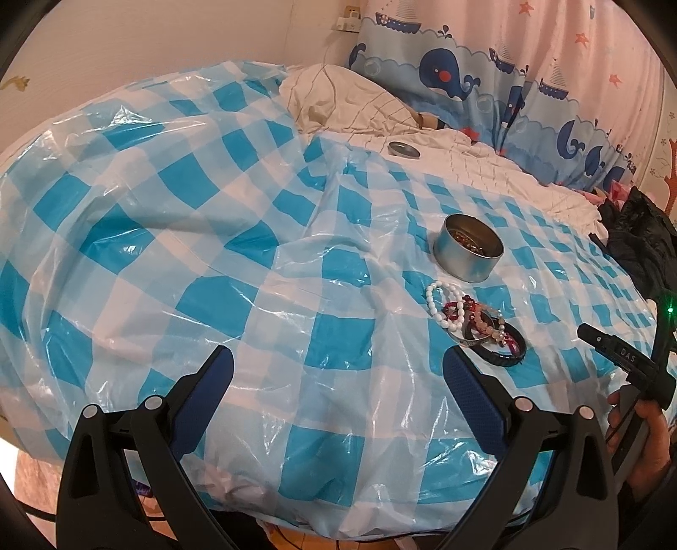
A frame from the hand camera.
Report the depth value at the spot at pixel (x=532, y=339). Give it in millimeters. 254 mm
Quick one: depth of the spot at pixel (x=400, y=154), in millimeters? 690 mm
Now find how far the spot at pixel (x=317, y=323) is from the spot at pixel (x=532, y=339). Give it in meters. 0.267 m
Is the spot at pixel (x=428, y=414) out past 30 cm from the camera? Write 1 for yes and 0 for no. 0
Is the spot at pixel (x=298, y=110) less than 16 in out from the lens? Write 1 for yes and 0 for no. 0
